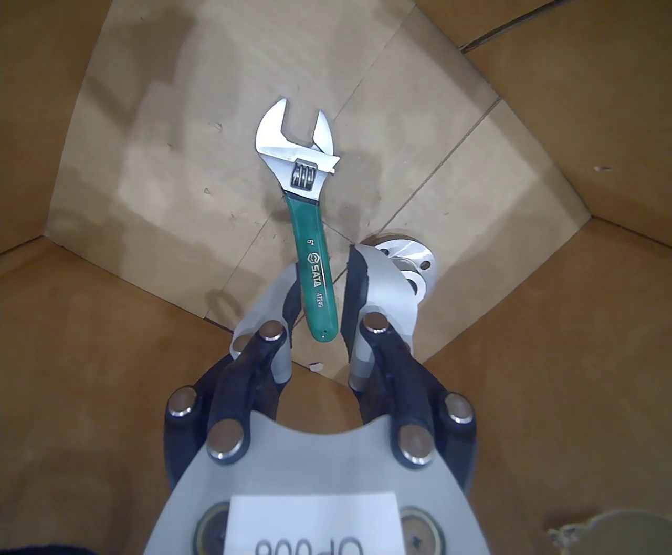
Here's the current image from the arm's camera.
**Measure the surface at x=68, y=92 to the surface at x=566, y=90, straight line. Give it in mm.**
Around 214 mm

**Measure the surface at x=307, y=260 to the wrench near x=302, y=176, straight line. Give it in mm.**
Around 43 mm

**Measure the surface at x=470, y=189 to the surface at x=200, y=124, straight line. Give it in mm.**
Around 148 mm

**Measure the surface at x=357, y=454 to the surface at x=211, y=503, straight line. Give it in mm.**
Around 31 mm

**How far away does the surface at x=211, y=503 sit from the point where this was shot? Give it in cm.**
Around 4.7 cm

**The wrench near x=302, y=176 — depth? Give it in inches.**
Around 5.0 in

